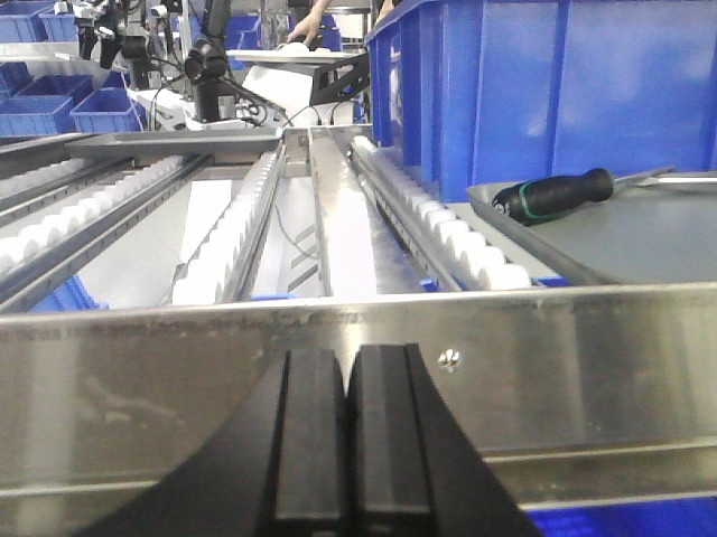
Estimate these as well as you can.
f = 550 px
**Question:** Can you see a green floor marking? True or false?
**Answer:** False

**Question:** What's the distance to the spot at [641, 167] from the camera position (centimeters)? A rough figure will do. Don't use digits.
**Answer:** Forty-six centimetres

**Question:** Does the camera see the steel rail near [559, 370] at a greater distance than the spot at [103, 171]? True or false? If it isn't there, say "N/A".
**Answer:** False

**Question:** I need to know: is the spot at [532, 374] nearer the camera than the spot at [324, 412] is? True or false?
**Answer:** False

